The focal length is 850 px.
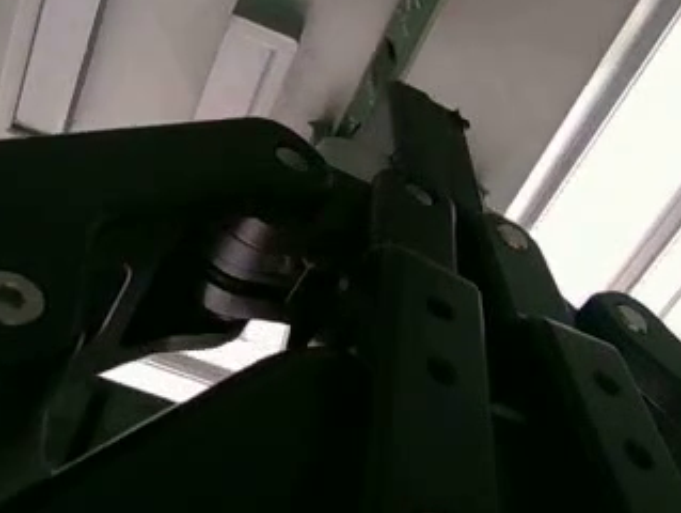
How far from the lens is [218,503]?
7.2cm

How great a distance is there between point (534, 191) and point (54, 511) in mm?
197

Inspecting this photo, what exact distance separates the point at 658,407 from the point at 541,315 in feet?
0.07

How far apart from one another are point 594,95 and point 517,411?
0.15m

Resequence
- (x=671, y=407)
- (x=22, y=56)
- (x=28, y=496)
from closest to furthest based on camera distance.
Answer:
(x=28, y=496) → (x=671, y=407) → (x=22, y=56)

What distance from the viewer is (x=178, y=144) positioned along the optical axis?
0.11 m

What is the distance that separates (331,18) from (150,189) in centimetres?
12.3

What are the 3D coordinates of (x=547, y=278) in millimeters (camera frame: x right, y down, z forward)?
(30, 3, 123)

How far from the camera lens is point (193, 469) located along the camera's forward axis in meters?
0.07

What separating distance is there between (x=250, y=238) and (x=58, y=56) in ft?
0.40

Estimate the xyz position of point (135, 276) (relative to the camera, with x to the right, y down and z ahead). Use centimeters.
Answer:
(-2.4, 0.2, 10.2)

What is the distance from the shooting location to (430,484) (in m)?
0.07

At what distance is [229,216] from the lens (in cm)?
10.8

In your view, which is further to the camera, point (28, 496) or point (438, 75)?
point (438, 75)

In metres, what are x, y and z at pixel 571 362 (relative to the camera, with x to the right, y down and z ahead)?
(0.026, 0.012, 0.097)

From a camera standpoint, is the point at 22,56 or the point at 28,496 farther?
the point at 22,56

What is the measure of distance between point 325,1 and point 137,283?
12.2 centimetres

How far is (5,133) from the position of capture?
217mm

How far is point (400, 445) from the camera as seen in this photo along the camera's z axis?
0.07 metres

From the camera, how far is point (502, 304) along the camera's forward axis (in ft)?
0.37

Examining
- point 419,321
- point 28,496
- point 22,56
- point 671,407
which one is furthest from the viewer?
point 22,56

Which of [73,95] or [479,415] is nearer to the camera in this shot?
[479,415]

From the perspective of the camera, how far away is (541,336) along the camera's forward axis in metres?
0.10
